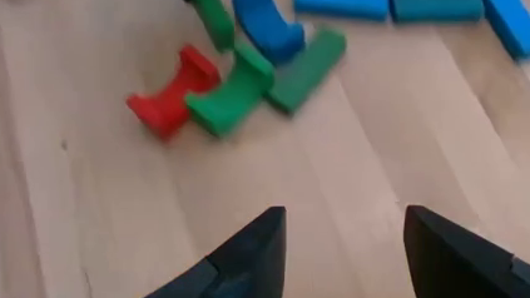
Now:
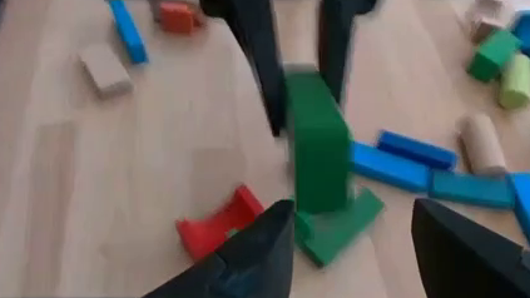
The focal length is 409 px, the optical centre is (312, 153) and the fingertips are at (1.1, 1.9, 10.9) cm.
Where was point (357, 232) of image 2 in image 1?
[321, 71]
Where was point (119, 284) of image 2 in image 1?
[89, 175]
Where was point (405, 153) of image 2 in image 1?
out of view
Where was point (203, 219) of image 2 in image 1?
[155, 92]
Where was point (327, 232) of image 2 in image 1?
[289, 78]
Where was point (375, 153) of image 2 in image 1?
out of view
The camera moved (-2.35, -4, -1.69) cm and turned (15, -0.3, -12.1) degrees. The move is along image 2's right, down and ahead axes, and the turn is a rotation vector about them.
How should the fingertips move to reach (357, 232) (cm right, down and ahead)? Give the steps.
Same point in image 1: (321, 71)
Lens distortion: small
Without the rotation = (321, 71) rotated by (-15, 0.3, 12.1) degrees = (328, 182)
Disparity in y = 182 - 232 = -50 px
Pixels from centre = 182 - 153 = 29 px
Depth = (focal length * move down - pixels from centre * move ahead) / disparity = (409 * (-4) - 29 * (-1.69)) / (-50) = (-1636 - (-49.01)) / (-50) = -1586.99 / (-50) = 31.7 cm
Right of the camera = (x - centre x) * depth / focal length = (357 - 312) * 31.7 / 409 = 3.5 cm
Down from the camera = (y - centre y) * depth / focal length = (232 - 153) * 31.7 / 409 = 6.1 cm
Offset = (right, down, depth) - fingertips = (3.5, 6.1, 31.7) - (1.1, 1.9, 10.9) = (2.4, 4.2, 20.8) cm
Would closing now pinch that exact spot? no
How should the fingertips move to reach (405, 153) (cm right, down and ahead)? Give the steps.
Same point in image 1: out of view, so can't triangulate
Depth ~ 36.3 cm
Right of the camera = (x - centre x) * depth / focal length = (405 - 312) * 36.3 / 409 = 8.3 cm
Down from the camera = (y - centre y) * depth / focal length = (153 - 153) * 36.3 / 409 = 0.0 cm
Offset = (right, down, depth) - fingertips = (8.3, 0.0, 36.3) - (1.1, 1.9, 10.9) = (7.2, -1.9, 25.4) cm
Would closing now pinch that exact spot? no
